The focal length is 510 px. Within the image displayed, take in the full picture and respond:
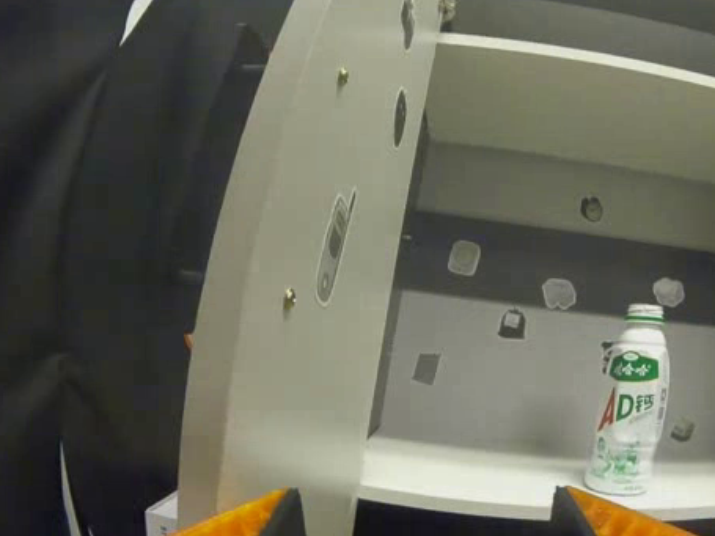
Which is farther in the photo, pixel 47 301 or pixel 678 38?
pixel 47 301

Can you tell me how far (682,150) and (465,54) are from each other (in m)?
0.328

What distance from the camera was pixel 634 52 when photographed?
1.945 feet

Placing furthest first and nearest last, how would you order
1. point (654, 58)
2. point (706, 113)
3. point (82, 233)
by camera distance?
1. point (82, 233)
2. point (654, 58)
3. point (706, 113)

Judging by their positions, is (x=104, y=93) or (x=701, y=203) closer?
(x=701, y=203)

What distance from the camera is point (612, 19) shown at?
53.9 centimetres

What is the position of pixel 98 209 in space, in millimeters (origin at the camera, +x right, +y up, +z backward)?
(-482, 115, -836)

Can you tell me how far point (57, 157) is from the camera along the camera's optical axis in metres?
0.702

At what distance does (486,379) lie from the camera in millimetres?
654

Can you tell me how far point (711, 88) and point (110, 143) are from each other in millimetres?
955

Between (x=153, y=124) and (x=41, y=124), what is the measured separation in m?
0.281

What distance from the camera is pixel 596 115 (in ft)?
1.676

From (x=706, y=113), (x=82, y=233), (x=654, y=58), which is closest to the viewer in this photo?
(x=706, y=113)

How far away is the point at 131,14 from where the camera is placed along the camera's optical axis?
847 millimetres

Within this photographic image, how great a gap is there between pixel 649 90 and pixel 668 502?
0.470 m

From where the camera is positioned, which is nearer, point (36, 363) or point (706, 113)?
point (706, 113)

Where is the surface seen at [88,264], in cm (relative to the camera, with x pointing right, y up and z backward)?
(-49.1, 0.3, -82.3)

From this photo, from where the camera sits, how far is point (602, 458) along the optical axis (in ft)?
1.317

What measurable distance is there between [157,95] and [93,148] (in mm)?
195

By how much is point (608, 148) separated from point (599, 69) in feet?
0.638

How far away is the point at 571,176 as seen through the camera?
64.2 centimetres

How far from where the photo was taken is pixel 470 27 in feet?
2.134

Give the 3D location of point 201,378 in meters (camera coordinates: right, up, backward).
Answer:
(-0.049, -0.039, -0.148)
